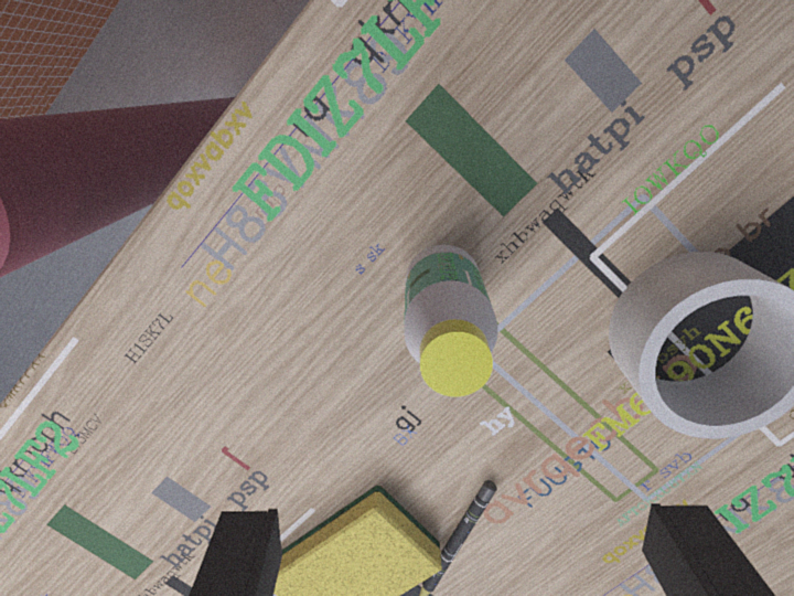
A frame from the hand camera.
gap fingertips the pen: 27 cm
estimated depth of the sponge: 37 cm
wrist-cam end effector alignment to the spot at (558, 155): 7 cm to the right; 6 cm up
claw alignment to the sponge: 4 cm to the left; 19 cm down
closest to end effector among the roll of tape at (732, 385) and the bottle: the bottle
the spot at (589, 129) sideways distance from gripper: 9 cm to the right
